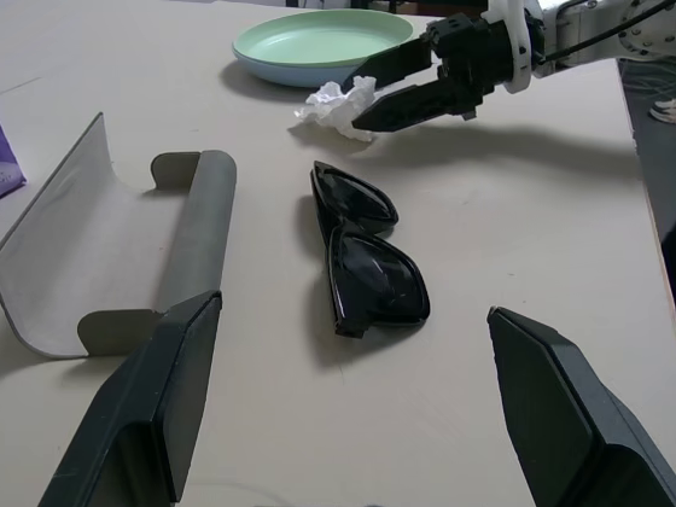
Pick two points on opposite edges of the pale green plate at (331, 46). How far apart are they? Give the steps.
Actual span ≈ 19.0 cm
Opposite edges: (239, 59), (410, 35)
Apparent span = √((410 - 239)² + (59 - 35)²) = 173 px
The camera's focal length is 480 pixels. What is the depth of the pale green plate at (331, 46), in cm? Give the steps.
Distance = focal length · actual span / apparent span = 480 · 19.0 / 173 = 52.7 cm
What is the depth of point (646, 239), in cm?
28.5
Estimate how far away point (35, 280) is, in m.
0.225
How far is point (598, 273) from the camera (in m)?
0.265
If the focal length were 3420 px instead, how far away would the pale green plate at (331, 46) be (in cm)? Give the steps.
Distance = focal length · actual span / apparent span = 3420 · 19.0 / 173 = 375.6 cm
